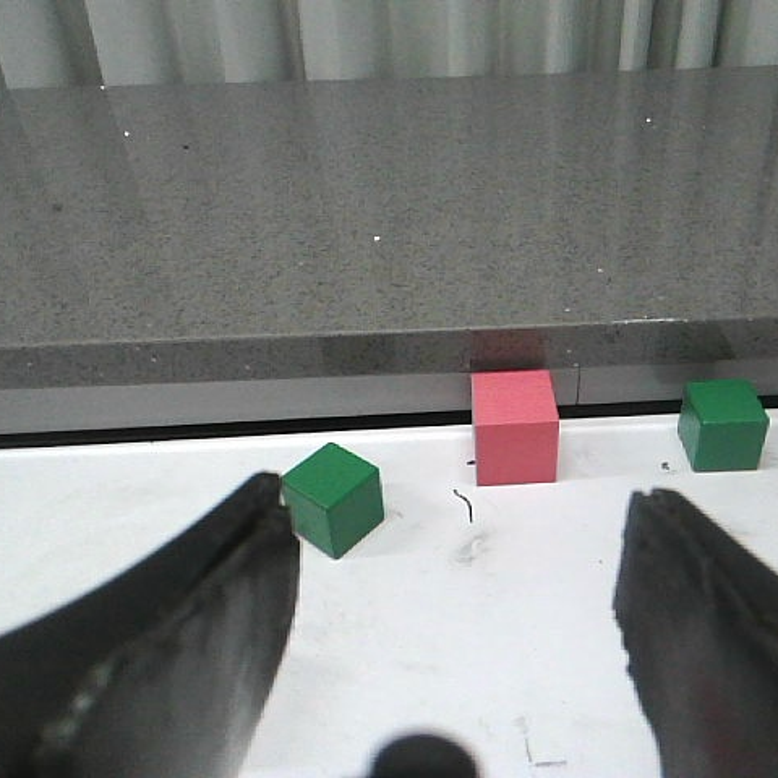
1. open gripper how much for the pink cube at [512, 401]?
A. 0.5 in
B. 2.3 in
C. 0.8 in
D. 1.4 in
B. 2.3 in
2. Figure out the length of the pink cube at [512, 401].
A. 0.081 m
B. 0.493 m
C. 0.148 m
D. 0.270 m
A. 0.081 m
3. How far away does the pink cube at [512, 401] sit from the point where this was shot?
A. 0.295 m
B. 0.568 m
B. 0.568 m
